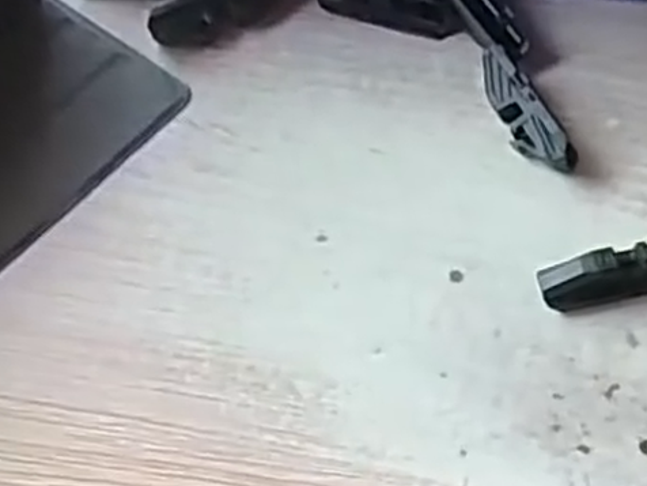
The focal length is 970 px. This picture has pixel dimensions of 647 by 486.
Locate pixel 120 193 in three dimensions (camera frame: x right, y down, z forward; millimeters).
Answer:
(-95, -22, 485)

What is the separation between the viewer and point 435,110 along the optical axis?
18.73 inches

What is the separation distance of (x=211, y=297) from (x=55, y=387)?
0.249 feet

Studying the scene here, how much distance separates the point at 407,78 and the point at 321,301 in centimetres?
12.9

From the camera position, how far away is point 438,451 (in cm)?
38.6

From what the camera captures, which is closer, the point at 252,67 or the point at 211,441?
the point at 211,441

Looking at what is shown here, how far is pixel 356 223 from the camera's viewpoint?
454 mm

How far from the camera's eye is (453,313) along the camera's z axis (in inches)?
16.52

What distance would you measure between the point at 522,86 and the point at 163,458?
0.759 ft

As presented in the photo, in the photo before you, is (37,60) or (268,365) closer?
(268,365)

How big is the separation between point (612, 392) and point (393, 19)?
9.05 inches

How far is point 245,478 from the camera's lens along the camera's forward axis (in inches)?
15.60

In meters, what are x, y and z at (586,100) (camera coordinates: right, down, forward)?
(0.128, -0.070, 0.466)

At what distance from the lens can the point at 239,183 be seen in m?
0.479

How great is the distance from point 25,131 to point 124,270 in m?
0.137

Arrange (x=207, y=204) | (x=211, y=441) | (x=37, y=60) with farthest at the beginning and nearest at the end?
(x=37, y=60)
(x=207, y=204)
(x=211, y=441)

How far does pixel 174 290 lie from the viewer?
1.477 ft

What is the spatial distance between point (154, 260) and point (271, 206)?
0.193 ft

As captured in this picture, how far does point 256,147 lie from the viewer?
1.604 feet

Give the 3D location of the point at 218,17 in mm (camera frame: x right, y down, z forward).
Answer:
(-52, -115, 523)

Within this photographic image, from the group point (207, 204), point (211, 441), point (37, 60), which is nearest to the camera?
point (211, 441)

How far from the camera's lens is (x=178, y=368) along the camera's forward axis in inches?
16.92
